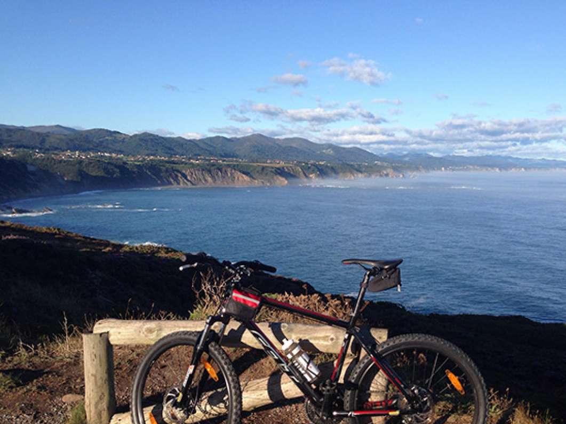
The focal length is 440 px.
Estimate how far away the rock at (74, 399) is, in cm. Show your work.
Edge pixels: (61, 400), (83, 396)
Actual size ≈ 26.8 cm
Apparent size = √((83 − 61)² + (400 − 396)²) = 22 px
Depth = focal length × actual size / apparent size = 440 × 26.8 / 22 = 536.0 cm
